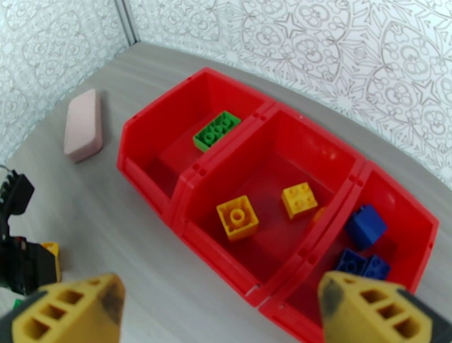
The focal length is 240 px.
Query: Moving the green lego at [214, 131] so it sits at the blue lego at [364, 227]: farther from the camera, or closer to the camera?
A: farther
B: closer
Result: B: closer
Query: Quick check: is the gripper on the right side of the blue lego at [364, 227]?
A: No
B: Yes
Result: A: No
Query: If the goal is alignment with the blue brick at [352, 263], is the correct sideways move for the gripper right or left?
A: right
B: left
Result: A: right
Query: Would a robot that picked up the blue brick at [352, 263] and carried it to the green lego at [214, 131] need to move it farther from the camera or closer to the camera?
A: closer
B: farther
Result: B: farther
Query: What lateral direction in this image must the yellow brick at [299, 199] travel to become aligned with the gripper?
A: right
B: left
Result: B: left
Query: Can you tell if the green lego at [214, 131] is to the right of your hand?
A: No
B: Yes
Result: A: No
